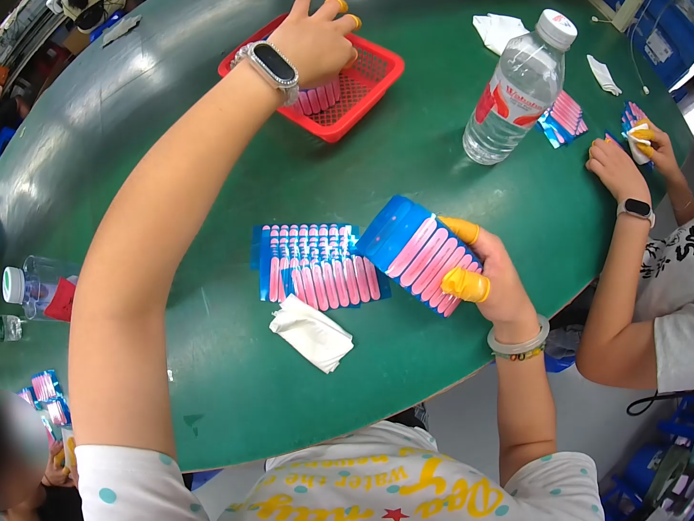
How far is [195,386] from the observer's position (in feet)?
1.082

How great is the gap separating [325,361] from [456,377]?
156mm

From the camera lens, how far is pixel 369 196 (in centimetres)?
34.4

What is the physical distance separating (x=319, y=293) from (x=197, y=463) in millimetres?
324

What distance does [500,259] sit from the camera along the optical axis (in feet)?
0.765

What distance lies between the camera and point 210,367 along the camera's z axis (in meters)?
0.331

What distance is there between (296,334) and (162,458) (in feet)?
0.662

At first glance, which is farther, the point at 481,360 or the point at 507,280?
the point at 481,360

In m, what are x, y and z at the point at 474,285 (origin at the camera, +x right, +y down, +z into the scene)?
(0.096, 0.019, 0.206)

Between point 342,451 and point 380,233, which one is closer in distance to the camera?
point 380,233

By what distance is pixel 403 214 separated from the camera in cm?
21.7

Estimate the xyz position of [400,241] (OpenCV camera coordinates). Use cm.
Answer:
(3.9, -1.4, 21.5)

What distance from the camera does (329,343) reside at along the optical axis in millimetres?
310

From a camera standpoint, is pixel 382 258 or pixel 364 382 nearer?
pixel 382 258

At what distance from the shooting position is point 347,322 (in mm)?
325

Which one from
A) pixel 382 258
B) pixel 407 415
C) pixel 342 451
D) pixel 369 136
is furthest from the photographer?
pixel 407 415

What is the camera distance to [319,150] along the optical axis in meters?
0.354

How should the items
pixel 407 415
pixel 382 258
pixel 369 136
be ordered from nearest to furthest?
pixel 382 258 → pixel 369 136 → pixel 407 415

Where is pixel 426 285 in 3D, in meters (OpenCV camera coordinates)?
(0.061, 0.020, 0.218)

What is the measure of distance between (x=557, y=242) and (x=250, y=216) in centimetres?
40.9

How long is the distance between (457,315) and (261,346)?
23.2 cm

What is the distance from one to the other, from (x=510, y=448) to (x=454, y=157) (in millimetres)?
384

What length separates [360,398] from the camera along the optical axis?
31.5cm
